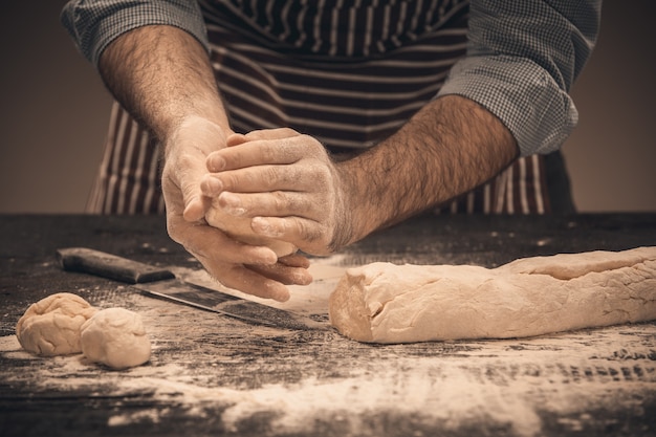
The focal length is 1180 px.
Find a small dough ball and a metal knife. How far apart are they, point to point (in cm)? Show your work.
Small dough ball: pixel (244, 231), depth ≈ 109.9 cm
Metal knife: pixel (178, 289), depth ≈ 121.5 cm
Offset across the image ≈ 9.8 cm
Depth offset = 121.5 - 109.9 = 11.6 cm
Straight-line distance = √(offset across the image² + depth offset²) = √(9.8² + 11.6²) = 15.2 cm
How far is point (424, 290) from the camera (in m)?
1.103
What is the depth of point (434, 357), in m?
1.051
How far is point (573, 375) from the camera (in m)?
1.009
